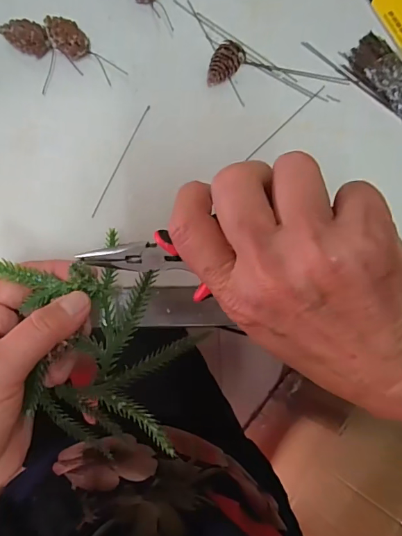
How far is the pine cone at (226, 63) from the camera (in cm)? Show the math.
Opposite edges: (240, 45), (207, 85)
Physical span ≈ 4.1 cm
Span in the image = sqrt((240 - 207)^2 + (85 - 45)^2) = 52 px
Focal length ≈ 420 px
Depth = focal length * physical span / span in the image = 420 * 4.1 / 52 = 33.1 cm
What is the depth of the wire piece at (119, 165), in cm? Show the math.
Opposite edges: (149, 105), (91, 217)
Physical span ≈ 9.7 cm
Span in the image = sqrt((149 - 91)^2 + (217 - 105)^2) = 126 px
Depth = focal length * physical span / span in the image = 420 * 9.7 / 126 = 32.3 cm
